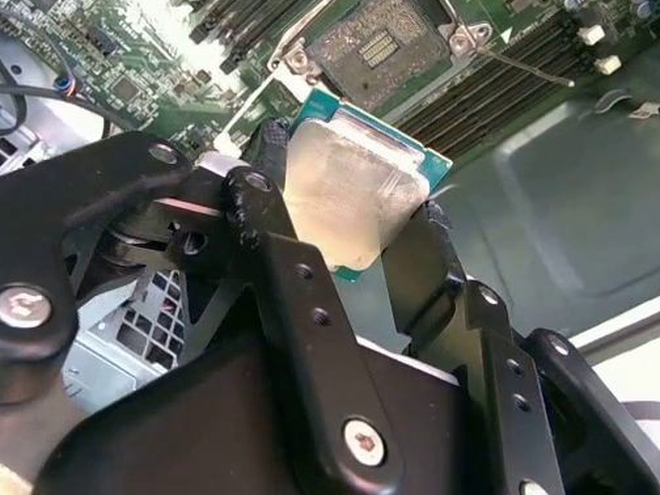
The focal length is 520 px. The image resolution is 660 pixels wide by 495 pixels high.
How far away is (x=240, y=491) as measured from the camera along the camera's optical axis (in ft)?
0.192

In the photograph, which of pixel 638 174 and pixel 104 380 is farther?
pixel 104 380

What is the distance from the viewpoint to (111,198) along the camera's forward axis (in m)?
0.085

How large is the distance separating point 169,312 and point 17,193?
283mm

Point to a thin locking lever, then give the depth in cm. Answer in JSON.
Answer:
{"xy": [531, 68], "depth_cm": 27.6}

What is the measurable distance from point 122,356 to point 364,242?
205 mm

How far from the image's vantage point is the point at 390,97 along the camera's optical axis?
28.5cm

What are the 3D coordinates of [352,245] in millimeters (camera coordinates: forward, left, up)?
(155, -7, 1)

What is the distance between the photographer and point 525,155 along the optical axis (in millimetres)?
291

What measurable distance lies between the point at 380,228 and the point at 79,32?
0.212 m

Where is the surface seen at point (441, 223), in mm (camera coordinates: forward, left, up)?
(145, -31, 7)

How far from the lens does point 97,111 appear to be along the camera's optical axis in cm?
28.0

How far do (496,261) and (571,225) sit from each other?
1.45 inches

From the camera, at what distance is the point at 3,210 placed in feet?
0.229

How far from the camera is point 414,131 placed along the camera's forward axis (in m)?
0.298

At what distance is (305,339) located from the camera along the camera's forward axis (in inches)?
2.87

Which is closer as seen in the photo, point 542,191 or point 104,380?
point 542,191

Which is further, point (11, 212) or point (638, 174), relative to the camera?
point (638, 174)
